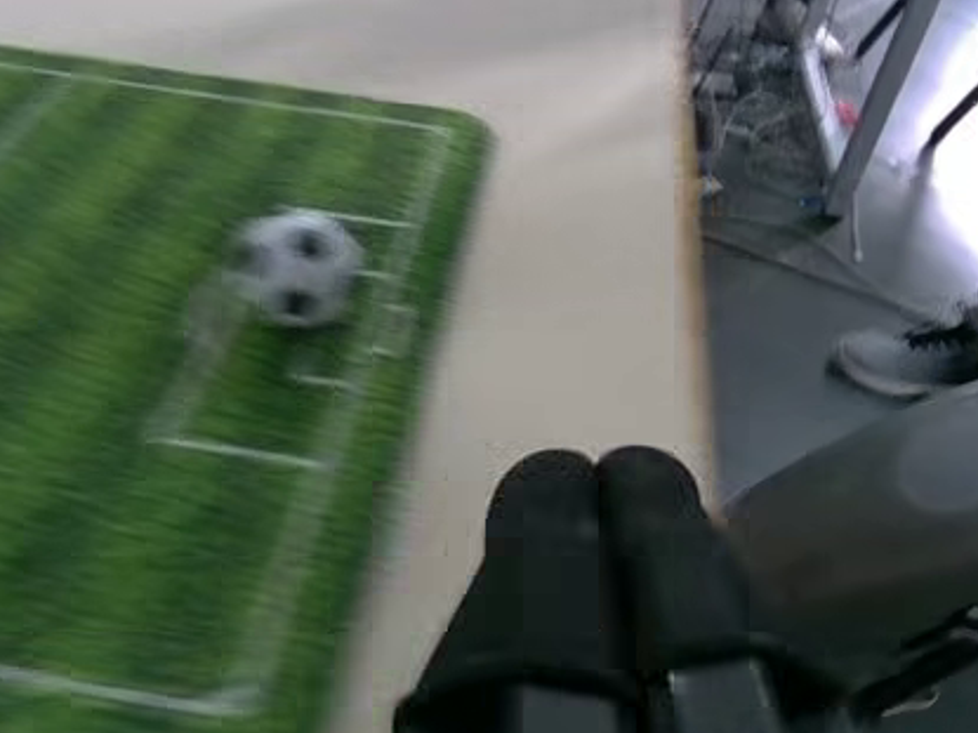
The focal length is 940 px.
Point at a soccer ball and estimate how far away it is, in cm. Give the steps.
Location: (300, 260)
Opposite edges: (239, 269), (359, 269)
Apparent span = 359 - 239 = 120 px
Real span ≈ 2.5 cm
Distance from the camera = focal length × real span / apparent span = 940 × 2.5 / 120 = 19.6 cm
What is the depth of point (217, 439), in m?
0.172
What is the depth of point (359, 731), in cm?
13.3
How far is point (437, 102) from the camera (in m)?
0.287
